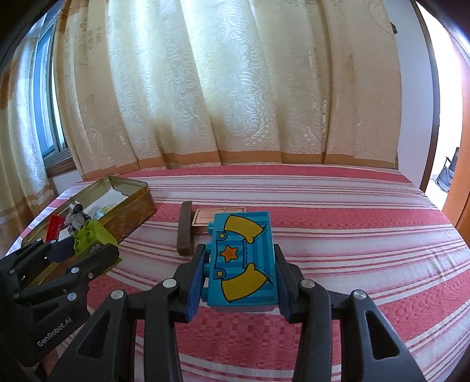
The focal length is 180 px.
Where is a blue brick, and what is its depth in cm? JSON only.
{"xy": [244, 261], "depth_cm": 9.8}
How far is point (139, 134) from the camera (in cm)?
40.2
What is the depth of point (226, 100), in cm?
35.8
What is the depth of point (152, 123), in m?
0.41
